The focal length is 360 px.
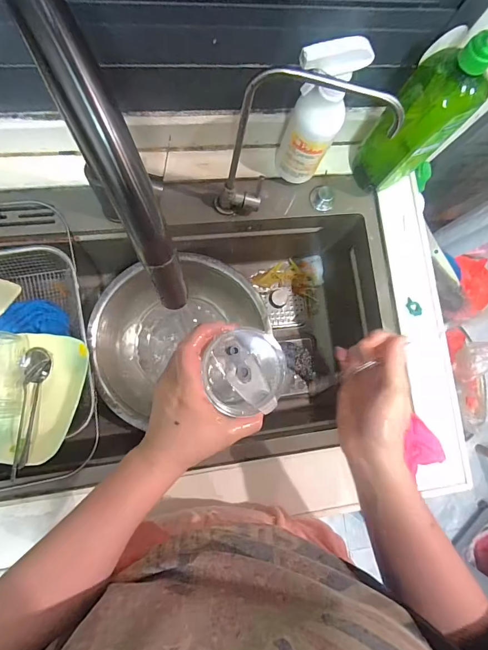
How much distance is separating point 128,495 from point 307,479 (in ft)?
1.09

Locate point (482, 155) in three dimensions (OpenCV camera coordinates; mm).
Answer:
(730, -519, 1104)

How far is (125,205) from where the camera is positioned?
0.22m

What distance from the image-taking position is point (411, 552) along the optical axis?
339 millimetres

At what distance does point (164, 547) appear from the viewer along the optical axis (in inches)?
13.69

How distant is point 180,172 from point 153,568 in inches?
20.97

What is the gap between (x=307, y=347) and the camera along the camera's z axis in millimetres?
793

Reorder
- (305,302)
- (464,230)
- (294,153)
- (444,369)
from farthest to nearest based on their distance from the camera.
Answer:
(464,230) → (305,302) → (444,369) → (294,153)

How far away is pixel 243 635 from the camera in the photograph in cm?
23.5

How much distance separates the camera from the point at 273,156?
61.2 cm

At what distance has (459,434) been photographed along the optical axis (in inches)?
23.25

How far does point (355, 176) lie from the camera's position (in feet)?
2.08

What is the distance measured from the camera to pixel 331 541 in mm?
474

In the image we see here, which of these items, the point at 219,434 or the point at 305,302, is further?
the point at 305,302

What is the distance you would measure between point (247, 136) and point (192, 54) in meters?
0.15

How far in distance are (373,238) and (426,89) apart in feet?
0.74

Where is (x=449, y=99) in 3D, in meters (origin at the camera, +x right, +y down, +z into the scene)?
(0.259, -0.284, 0.453)

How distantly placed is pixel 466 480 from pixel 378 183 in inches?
19.91

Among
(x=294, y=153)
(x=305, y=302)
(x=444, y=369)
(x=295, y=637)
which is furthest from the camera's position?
(x=305, y=302)

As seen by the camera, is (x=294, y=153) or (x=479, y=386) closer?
(x=294, y=153)

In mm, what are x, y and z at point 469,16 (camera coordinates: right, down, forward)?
(269, -369, 430)

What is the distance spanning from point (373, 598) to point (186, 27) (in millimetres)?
631

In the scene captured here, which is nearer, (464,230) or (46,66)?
(46,66)
